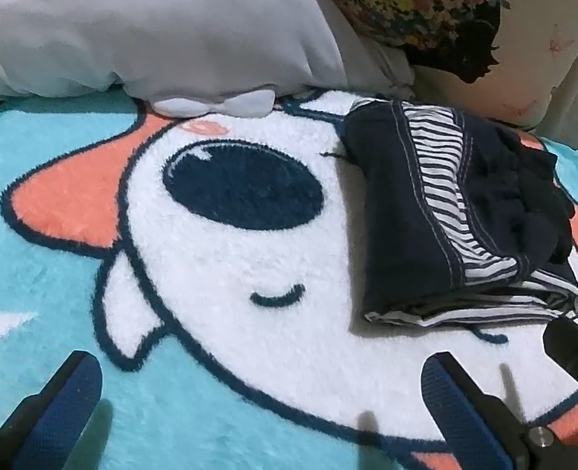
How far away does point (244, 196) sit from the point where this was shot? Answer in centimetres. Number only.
23.0
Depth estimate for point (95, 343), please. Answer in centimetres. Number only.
14.8
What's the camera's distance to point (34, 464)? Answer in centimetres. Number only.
5.9
